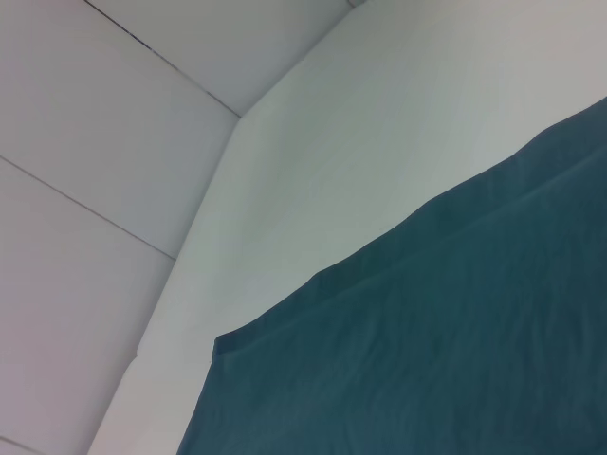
Prompt: Distance of the spot at pixel (120, 381) relative to the spot at pixel (439, 47), in millimeters? Number only.
Response: 692

Prompt: distance camera the spot at pixel (121, 265)
Use millimeters. Number only.
Response: 1026

Prompt: Looking at this photo, what's the depth of the spot at pixel (542, 278), in millimeters? Number only.
Response: 341

Prompt: Distance, the spot at pixel (370, 247) to the spot at pixel (421, 34), in millimeters? Number only.
Response: 328

Prompt: From this vantage point, how far off is the spot at pixel (370, 247), in millimeters? Number only.
Response: 523

Prompt: Compared with the spot at pixel (120, 381), is the spot at pixel (421, 34) farther from the camera?
Response: no

